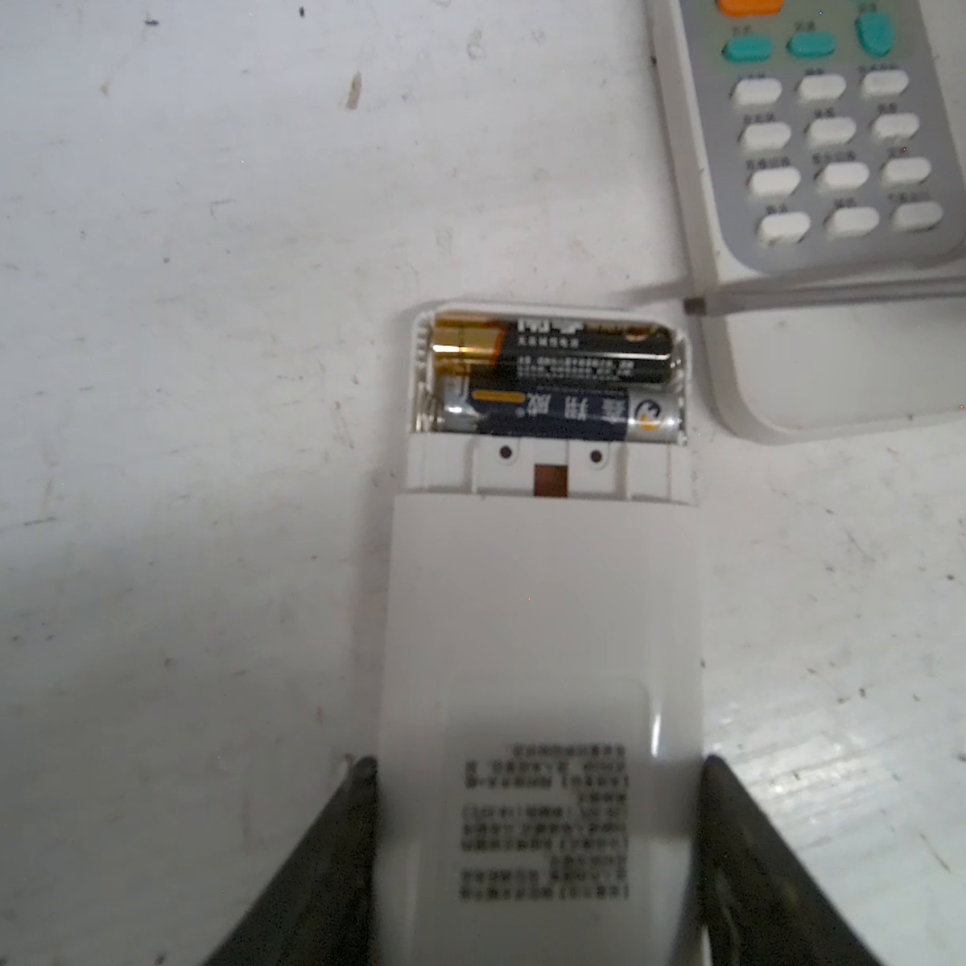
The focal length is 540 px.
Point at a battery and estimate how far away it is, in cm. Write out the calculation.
Pixel: (525, 350)
Endpoints: (430, 344), (673, 357)
Span in pixels = √((673 - 430)² + (357 - 344)²) = 243 px
Actual span ≈ 4.5 cm
Distance = focal length · actual span / span in pixels = 540 · 4.5 / 243 = 10.0 cm
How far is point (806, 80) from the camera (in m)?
0.104
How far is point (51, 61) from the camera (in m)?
0.113
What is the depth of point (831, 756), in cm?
10.4
